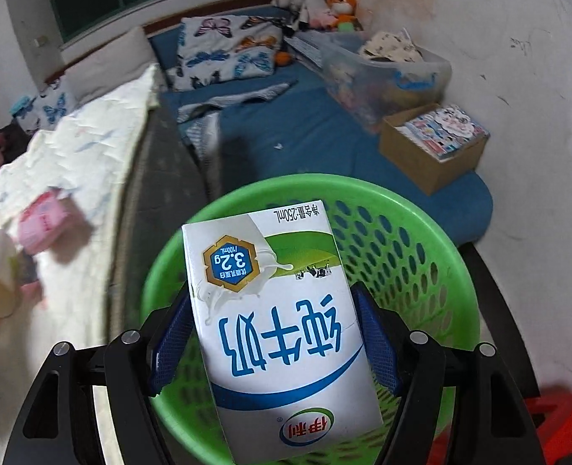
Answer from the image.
Question: How far is the surface at (404, 355) from where the picture was taken?
Answer: 7.2 centimetres

Question: If I'm looking through this camera, how far away is the green perforated basket at (418, 242)? It may not be in the frame, in which case answer 'skip'.
Answer: 21.6 centimetres

Question: Locate a tape measure and estimate the distance from the camera (centimetres). It may not be in the frame, in which case answer 'skip'.
Answer: skip

Question: the surface at (280, 161) or the surface at (202, 273) nearer to camera
Answer: The surface at (202, 273)

Question: Pick the nearer of the white milk carton at (275, 326) and the surface at (280, 182). It may not be in the frame, in which case answer 'skip'.
Answer: The white milk carton at (275, 326)

